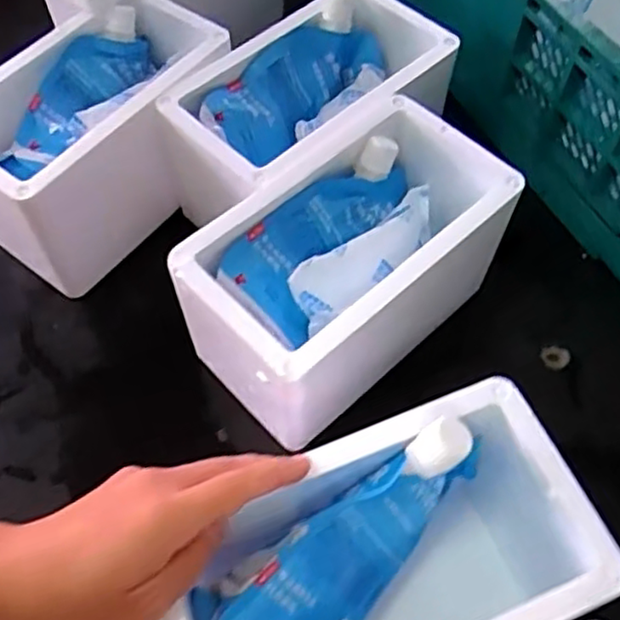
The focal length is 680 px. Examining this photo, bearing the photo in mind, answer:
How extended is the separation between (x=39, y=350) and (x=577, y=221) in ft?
1.54

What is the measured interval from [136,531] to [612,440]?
14.60 inches

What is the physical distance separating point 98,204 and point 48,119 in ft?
0.26

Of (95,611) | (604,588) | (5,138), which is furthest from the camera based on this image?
(5,138)

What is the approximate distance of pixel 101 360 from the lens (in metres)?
0.55

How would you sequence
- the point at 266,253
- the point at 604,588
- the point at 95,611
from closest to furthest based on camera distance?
the point at 95,611
the point at 604,588
the point at 266,253

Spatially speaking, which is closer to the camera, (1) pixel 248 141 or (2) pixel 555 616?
(2) pixel 555 616

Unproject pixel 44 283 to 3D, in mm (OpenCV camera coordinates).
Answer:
(-227, -23, 576)

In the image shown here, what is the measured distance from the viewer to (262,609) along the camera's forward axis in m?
0.36

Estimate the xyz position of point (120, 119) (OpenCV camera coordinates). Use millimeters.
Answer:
(-141, -141, 500)

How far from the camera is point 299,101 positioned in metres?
0.57

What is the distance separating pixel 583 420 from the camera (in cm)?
53.2

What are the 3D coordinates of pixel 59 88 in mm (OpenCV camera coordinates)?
(-205, -182, 549)

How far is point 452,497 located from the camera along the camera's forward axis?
1.587 feet

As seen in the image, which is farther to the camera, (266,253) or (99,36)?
(99,36)

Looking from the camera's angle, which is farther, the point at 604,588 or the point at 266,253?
the point at 266,253

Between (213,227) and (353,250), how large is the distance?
0.10m

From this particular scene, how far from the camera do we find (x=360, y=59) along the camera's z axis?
0.59m

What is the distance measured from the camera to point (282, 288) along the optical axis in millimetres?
476

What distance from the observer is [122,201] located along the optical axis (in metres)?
0.56

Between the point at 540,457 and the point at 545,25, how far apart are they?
1.191ft

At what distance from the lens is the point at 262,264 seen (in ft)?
1.55

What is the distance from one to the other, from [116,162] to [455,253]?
266 mm
